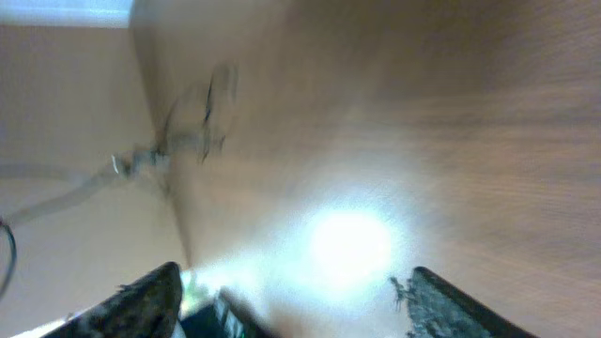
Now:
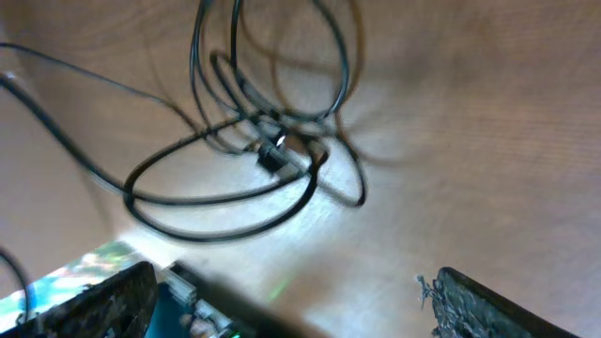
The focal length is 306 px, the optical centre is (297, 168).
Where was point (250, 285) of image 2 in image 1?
[256, 306]
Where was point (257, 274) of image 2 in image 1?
[259, 296]
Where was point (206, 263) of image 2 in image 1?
[237, 290]
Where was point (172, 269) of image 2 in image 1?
[218, 296]
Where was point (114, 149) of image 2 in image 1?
[197, 210]
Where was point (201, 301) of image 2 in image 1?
[229, 316]
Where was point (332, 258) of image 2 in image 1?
[285, 282]
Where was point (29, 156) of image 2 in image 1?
[151, 208]
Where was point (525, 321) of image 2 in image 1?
on the gripper
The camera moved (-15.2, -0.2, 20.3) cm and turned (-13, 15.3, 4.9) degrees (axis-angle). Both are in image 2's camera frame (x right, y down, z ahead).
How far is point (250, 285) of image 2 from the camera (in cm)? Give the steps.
Same point in image 1: (256, 306)
Lens distortion: small
Without the rotation = (256, 306) rotated by (13, -15.3, -4.9) degrees = (183, 241)
Parallax in x = 183 - 250 = -67 px
Pixels from centre = 183 - 297 = -114 px
Depth = (focal length * move right - pixels from centre * move ahead) / parallax = (306 * (-15.2) - (-114) * 20.3) / (-67) = (-4651.2 - (-2314.2)) / (-67) = -2337 / (-67) = 34.9 cm
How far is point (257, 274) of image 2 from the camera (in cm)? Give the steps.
Same point in image 1: (259, 296)
Lens distortion: small
Without the rotation = (259, 296) rotated by (13, -15.3, -4.9) degrees = (185, 232)
Parallax in x = 185 - 257 = -72 px
Pixels from centre = 185 - 297 = -112 px
Depth = (focal length * move right - pixels from centre * move ahead) / parallax = (306 * (-15.2) - (-112) * 20.3) / (-72) = (-4651.2 - (-2273.6)) / (-72) = -2377.6 / (-72) = 33.0 cm
